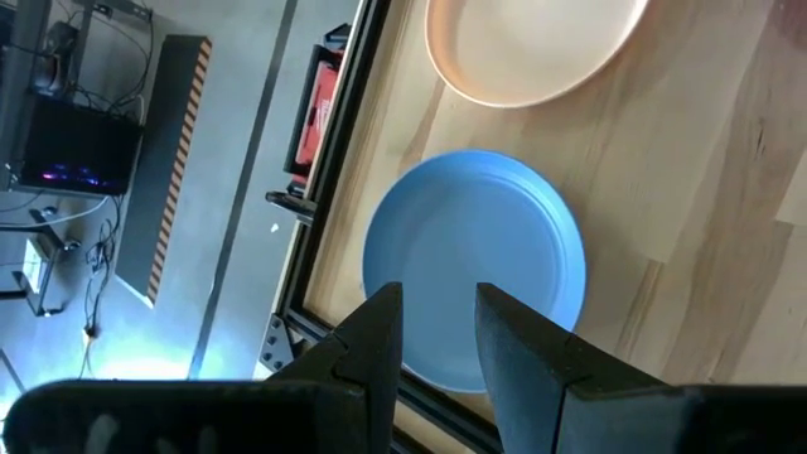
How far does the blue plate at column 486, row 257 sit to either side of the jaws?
right 58 mm
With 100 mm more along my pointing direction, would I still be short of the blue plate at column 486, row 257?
yes
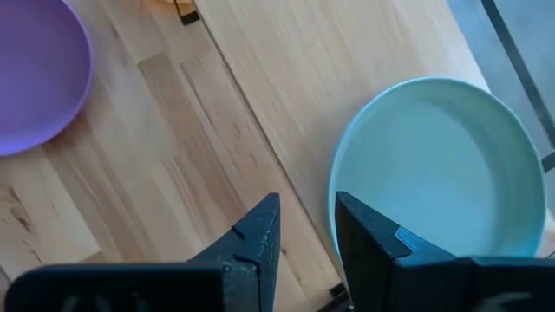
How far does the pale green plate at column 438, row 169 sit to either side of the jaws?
right 118 mm
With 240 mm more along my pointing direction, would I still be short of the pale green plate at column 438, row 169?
no
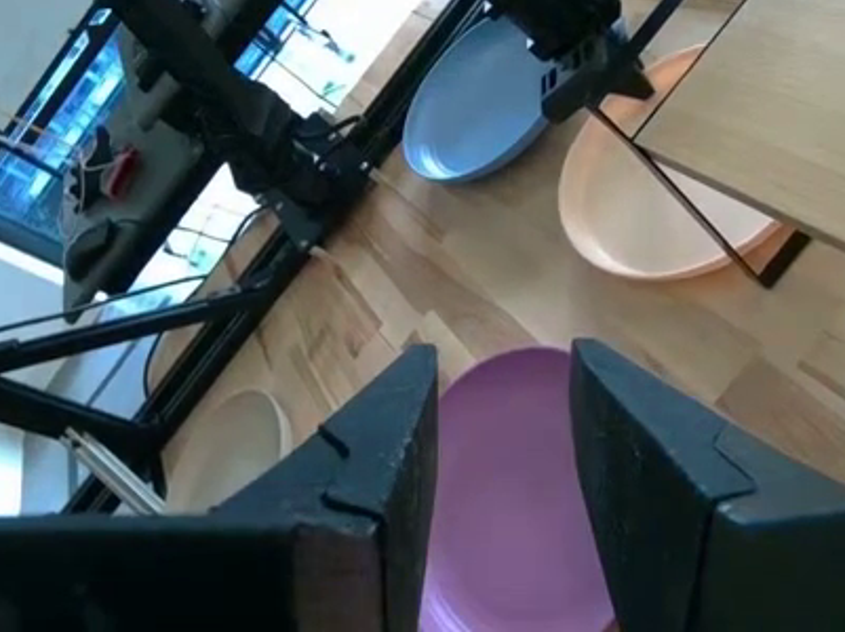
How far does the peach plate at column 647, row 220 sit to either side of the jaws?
right 136 mm
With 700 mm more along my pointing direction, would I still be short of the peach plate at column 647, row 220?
no
